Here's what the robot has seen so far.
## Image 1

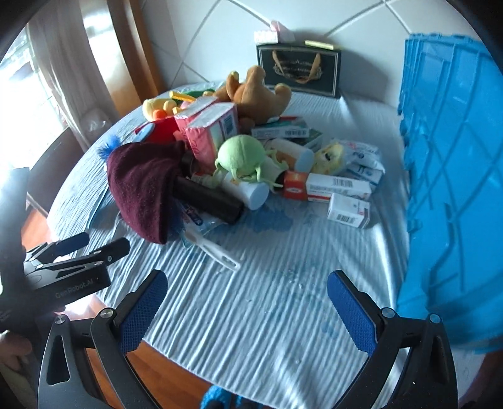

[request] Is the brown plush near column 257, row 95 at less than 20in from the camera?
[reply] yes
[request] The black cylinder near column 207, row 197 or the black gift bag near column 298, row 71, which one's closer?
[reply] the black cylinder
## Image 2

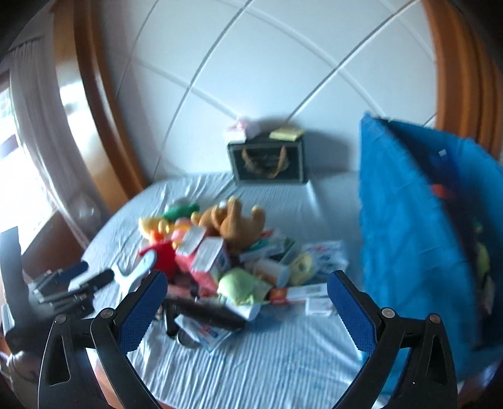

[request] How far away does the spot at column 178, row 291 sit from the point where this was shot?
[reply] 15.9in
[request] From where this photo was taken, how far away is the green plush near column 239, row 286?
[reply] 13.3in
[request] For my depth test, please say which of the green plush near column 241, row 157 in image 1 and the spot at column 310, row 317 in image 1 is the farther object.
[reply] the green plush near column 241, row 157 in image 1
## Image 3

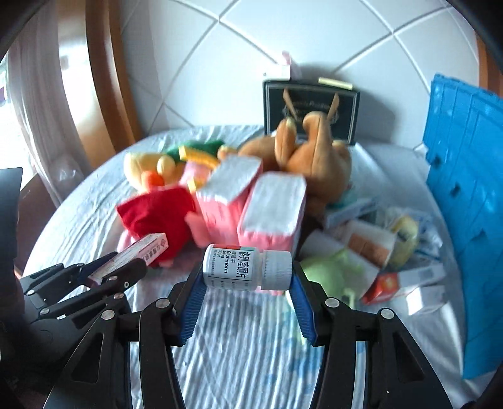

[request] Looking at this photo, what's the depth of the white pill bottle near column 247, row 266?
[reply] 4.0in
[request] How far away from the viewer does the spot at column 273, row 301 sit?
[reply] 8.8in
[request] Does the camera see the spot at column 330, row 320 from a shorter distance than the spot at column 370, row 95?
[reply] yes
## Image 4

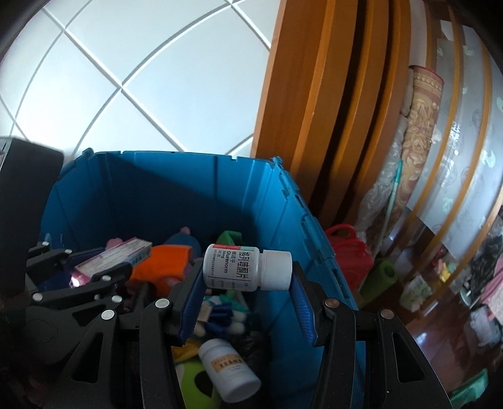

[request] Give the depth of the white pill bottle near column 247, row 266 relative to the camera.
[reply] 4.1in
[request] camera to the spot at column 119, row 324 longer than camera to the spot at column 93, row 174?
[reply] no
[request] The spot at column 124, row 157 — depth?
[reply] 12.4in
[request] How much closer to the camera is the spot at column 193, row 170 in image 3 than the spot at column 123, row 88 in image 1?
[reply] 17.9in
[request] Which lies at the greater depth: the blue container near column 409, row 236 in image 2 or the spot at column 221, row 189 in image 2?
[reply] the spot at column 221, row 189 in image 2
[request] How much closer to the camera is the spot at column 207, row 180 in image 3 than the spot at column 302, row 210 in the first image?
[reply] 2.7in
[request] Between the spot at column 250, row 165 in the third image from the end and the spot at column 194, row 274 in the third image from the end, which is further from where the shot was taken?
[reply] the spot at column 250, row 165 in the third image from the end
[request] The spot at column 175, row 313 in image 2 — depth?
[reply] 14.4in
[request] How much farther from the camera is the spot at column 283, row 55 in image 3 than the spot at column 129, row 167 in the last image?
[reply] 3.5in
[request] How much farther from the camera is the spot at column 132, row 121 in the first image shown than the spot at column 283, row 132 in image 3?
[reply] 15.3in
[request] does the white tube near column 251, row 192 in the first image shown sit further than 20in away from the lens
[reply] no
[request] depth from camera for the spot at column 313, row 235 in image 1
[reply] 10.2in
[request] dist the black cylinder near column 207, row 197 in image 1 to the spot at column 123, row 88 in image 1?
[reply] 41.5in
